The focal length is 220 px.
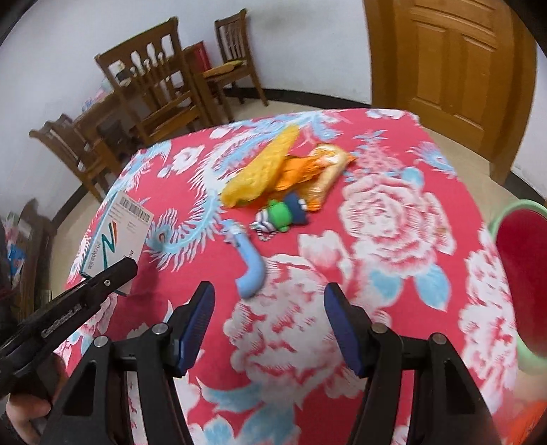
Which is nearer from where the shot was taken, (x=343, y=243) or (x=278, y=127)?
(x=343, y=243)

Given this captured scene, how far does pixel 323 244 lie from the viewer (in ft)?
0.59

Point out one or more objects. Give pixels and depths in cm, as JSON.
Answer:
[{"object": "barcode", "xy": [134, 208], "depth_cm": 18.2}]

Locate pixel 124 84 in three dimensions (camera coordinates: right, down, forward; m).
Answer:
(-0.724, -0.684, 0.717)

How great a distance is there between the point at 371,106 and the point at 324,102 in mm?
384

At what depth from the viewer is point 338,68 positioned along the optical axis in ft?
3.70

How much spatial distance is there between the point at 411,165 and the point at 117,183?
493 millimetres

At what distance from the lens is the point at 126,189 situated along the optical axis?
0.32 metres

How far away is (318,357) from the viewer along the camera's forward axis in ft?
0.41

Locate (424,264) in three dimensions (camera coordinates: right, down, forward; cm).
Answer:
(12.4, 3.3, 14.6)

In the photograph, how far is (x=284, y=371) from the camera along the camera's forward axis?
123 millimetres

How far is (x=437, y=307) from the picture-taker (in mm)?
122

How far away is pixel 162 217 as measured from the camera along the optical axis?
0.817ft

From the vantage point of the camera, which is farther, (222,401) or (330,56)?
(330,56)

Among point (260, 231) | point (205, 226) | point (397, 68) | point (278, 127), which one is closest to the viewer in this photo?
point (260, 231)

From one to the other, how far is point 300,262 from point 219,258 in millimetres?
74

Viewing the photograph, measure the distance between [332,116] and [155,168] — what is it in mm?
312

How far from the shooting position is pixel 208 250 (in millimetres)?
201
